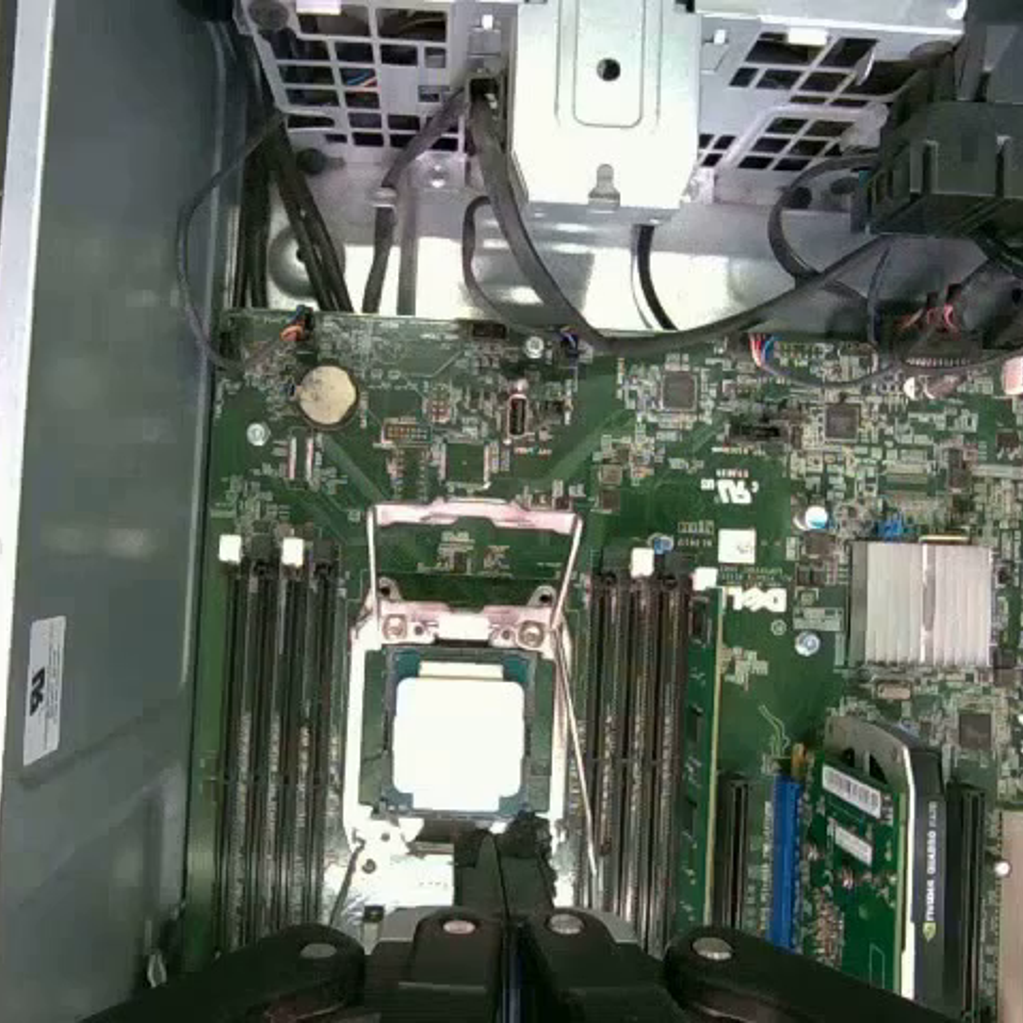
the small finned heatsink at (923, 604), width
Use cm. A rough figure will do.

I'd estimate 5cm.

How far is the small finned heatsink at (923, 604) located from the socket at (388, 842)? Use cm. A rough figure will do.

About 20cm.

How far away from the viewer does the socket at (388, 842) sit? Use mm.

Looks like 288mm.

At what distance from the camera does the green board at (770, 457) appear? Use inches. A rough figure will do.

Close to 12in.

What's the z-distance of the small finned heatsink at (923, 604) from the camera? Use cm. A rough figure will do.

It's roughly 29cm from the lens.

